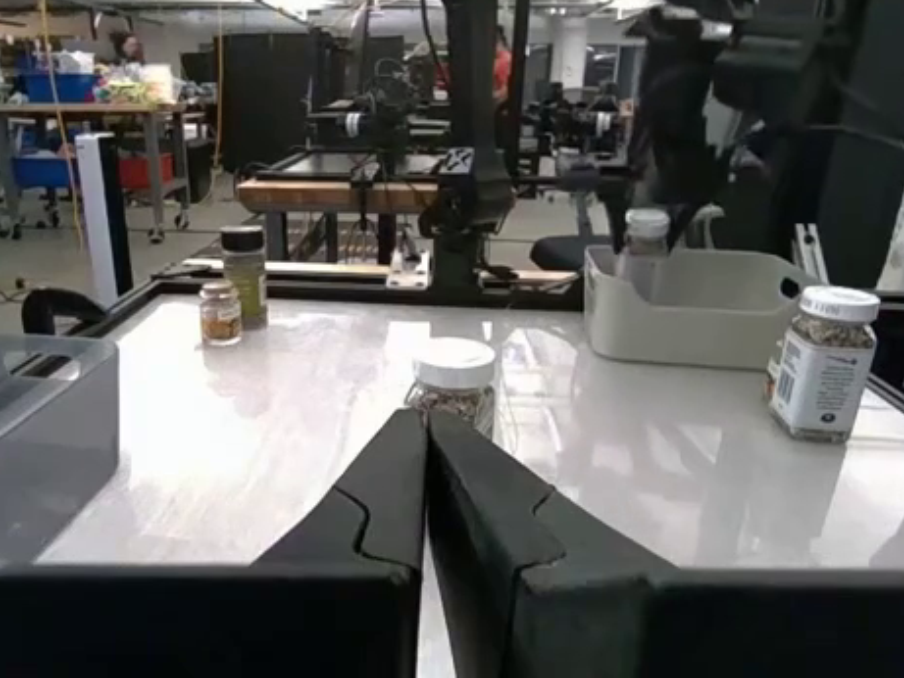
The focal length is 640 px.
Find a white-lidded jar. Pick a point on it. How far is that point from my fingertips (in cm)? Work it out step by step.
Where the fingertips would meet: at (430, 442), depth ≈ 11.0 cm
White-lidded jar: at (644, 255), depth ≈ 58.5 cm
Forward = object depth − fingertip depth = 58.5 − 11.0 = 47.5 cm
Right of the fingertips ≈ 24.2 cm
Down from the fingertips ≈ -8.9 cm
Distance = √(forward² + right² + down²) = √(47.5² + 24.2² + (-8.9)²) = 54.0 cm
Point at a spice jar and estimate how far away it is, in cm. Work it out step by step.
Location: (830, 338)
Edges: (806, 438), (843, 288)
Span in pixels = √((843 − 806)² + (438 − 288)²) = 154 px
Physical span ≈ 11.4 cm
Depth = focal length × physical span ÷ span in pixels = 640 × 11.4 ÷ 154 = 47.4 cm
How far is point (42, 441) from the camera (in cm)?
33.4
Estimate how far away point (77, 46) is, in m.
4.09
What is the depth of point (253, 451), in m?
0.45
